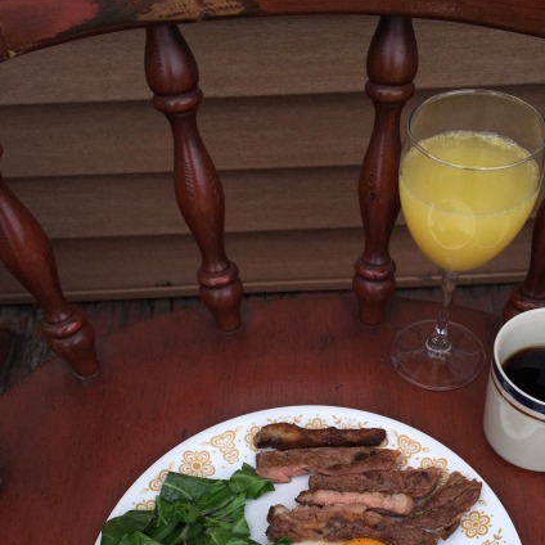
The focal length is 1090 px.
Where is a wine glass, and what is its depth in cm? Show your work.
Location: (463, 212)
Edge pixels: (429, 387), (486, 91)
Span in the image = √((486 − 429)² + (387 − 91)²) = 301 px
True span ≈ 18.5 cm
Distance from the camera = focal length × true span ÷ span in the image = 1090 × 18.5 ÷ 301 = 67.0 cm
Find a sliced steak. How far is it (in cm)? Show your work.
Location: (347, 527)
Edge pixels: (268, 518), (440, 539)
Span in the image = √((440 − 268)² + (539 − 518)²) = 173 px
True span ≈ 10.7 cm
Distance from the camera = focal length × true span ÷ span in the image = 1090 × 10.7 ÷ 173 = 67.4 cm
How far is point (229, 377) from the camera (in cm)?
75.2
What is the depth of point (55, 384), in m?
0.745
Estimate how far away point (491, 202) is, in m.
0.651
